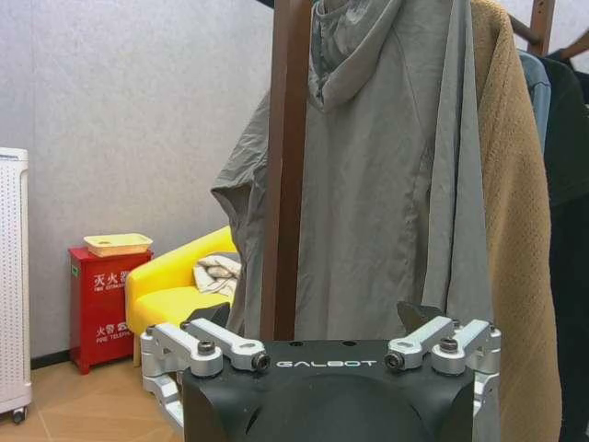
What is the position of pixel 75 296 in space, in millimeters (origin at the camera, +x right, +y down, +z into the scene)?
(-1085, 345, 1770)

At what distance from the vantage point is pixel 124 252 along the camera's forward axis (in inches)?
71.85

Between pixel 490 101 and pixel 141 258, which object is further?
pixel 141 258

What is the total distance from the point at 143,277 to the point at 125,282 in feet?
0.409

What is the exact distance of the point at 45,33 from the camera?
1.659 metres

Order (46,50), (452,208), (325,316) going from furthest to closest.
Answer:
(46,50) → (325,316) → (452,208)

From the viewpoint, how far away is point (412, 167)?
0.398 metres

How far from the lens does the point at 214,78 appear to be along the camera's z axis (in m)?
2.299

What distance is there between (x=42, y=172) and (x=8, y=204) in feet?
1.636

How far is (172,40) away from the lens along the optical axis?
2.071 meters

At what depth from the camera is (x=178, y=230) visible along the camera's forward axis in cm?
226.5

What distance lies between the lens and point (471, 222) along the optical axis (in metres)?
0.356

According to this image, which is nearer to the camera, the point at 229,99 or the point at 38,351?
the point at 38,351

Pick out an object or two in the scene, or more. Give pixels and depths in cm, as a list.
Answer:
- grey hoodie (386,184): 43.0 cm

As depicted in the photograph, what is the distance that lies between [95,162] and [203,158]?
650 mm

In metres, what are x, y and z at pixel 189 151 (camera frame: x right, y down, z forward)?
(-0.669, -0.463, 2.256)

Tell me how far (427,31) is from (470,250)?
9.11 inches

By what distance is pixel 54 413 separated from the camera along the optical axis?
149.4cm
